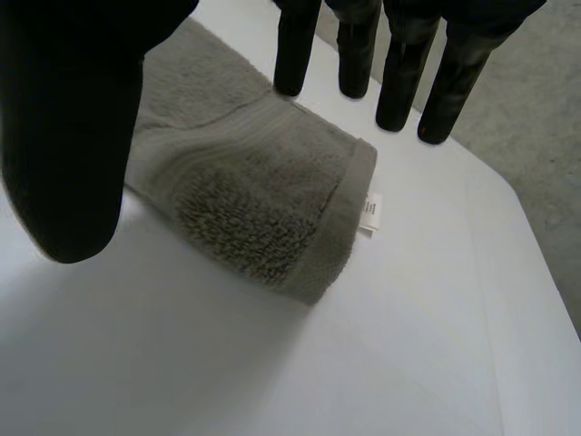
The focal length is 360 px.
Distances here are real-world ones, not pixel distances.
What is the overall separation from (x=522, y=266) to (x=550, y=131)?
1.069 feet

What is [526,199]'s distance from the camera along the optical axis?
63.6 centimetres

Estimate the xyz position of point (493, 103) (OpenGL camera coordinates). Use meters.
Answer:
(0.338, 0.184, -0.583)

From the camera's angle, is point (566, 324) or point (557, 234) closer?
point (566, 324)

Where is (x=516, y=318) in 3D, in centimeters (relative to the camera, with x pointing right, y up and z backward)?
(19.2, -8.6, -29.6)

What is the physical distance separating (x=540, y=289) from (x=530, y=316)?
0.071 metres

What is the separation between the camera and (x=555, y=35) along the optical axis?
1.692ft

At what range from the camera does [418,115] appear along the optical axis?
608 mm

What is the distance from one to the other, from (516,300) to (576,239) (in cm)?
44.9

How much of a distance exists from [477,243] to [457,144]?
323 millimetres

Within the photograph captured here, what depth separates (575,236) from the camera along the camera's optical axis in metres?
0.635

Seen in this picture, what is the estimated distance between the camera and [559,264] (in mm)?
670

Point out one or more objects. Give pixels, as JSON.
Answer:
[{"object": "small white label", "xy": [371, 215]}]

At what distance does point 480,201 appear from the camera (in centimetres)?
45.2

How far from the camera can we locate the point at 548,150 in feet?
1.928

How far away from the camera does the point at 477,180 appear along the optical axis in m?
0.513
